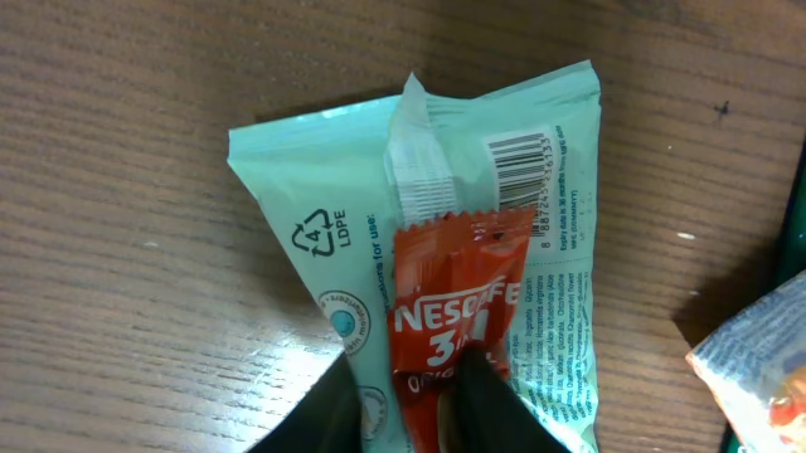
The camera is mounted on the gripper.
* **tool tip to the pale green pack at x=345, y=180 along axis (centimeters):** 1
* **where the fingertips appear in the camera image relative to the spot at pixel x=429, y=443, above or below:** above
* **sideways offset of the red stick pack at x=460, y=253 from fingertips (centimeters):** 1 to the right
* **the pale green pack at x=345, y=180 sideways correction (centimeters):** 1 to the left
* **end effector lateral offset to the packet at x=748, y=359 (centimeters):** 8 to the right
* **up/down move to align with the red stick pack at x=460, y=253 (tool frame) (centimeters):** 3 up
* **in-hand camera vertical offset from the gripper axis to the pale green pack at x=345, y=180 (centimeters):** 4 up
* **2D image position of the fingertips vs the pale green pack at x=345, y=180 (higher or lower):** lower
